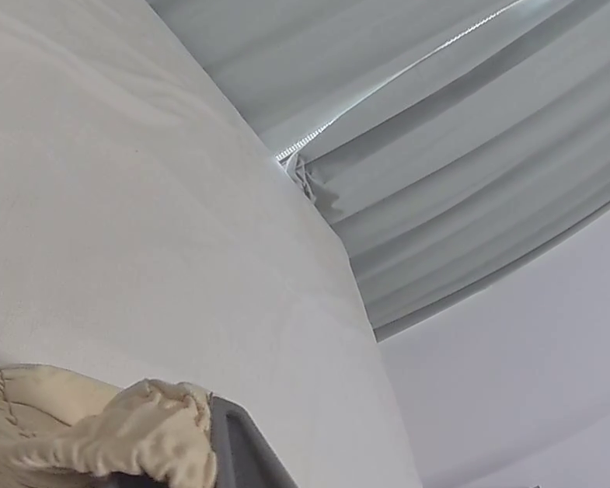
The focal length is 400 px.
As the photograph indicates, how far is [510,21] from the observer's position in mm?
1198

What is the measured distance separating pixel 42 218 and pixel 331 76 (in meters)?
1.119

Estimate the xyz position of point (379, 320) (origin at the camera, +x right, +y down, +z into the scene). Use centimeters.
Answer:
(40.0, 40.3, 218.9)

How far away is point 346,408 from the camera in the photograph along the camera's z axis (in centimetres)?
73.7

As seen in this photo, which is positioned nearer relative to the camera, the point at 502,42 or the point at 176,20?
the point at 176,20

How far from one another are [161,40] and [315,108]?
0.597m

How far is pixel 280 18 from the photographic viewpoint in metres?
1.047

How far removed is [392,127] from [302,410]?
43.55 inches

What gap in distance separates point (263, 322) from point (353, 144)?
1018 millimetres

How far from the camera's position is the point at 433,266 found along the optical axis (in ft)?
6.512

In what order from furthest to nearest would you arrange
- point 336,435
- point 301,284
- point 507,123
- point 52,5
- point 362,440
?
1. point 507,123
2. point 301,284
3. point 362,440
4. point 336,435
5. point 52,5

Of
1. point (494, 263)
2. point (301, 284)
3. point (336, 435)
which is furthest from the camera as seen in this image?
point (494, 263)

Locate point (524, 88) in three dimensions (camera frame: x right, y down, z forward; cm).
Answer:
(81.9, -52.6, 136.9)

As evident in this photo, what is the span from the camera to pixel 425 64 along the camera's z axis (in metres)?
1.252

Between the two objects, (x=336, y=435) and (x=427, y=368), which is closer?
(x=336, y=435)

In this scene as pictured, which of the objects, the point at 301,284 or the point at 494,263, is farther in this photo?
the point at 494,263

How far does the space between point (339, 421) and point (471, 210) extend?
1.382 m

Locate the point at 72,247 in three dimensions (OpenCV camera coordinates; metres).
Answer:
(-0.179, 0.006, 0.280)

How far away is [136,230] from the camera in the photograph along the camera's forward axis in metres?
0.376

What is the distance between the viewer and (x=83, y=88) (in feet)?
1.293

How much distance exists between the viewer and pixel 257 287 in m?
0.610

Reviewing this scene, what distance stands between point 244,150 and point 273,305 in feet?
1.610

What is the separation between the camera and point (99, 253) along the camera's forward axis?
307 mm
